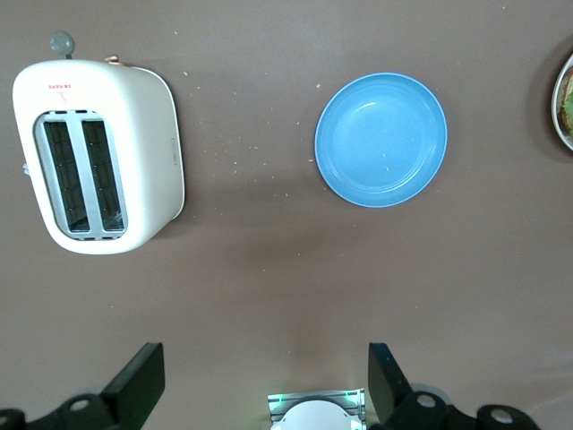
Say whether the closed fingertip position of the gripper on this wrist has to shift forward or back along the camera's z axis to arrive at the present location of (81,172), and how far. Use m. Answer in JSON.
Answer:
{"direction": "forward", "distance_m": 0.230}

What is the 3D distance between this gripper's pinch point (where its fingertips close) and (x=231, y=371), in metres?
0.58

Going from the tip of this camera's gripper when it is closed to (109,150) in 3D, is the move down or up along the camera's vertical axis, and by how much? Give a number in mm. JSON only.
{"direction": "up", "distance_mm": 139}

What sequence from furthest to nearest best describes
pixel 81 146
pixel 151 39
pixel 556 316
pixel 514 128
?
pixel 556 316, pixel 514 128, pixel 151 39, pixel 81 146

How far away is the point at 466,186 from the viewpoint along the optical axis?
565 mm

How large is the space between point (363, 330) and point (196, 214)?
373mm

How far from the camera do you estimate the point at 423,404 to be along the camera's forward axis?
0.333 ft

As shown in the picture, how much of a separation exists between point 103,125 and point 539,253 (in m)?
0.71

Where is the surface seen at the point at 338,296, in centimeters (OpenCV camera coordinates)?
(9.0, 14.0, 62.8)

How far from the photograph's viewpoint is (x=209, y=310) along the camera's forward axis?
0.64m

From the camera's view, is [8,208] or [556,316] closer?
[8,208]

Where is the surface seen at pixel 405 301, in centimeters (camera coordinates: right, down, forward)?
(21.1, 15.1, 63.1)

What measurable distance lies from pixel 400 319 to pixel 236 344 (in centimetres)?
31.2

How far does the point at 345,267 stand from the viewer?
0.61 meters

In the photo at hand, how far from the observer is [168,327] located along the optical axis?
0.65 m

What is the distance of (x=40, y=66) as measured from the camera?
35.9 centimetres

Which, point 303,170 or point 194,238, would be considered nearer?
point 303,170

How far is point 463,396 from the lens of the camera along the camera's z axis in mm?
700

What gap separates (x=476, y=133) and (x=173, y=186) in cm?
46.9

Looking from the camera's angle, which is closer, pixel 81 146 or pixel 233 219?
pixel 81 146

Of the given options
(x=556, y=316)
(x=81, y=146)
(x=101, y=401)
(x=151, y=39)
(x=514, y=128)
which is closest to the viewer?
(x=101, y=401)

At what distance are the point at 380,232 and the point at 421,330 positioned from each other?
0.22m

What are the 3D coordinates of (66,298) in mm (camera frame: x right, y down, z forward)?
(-405, 145, 625)

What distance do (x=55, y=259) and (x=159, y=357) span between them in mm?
575

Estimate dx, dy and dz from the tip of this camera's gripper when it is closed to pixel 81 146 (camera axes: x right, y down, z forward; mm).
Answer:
(-222, -143, 221)

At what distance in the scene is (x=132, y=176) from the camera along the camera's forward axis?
0.39 meters

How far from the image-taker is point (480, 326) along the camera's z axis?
0.65 meters
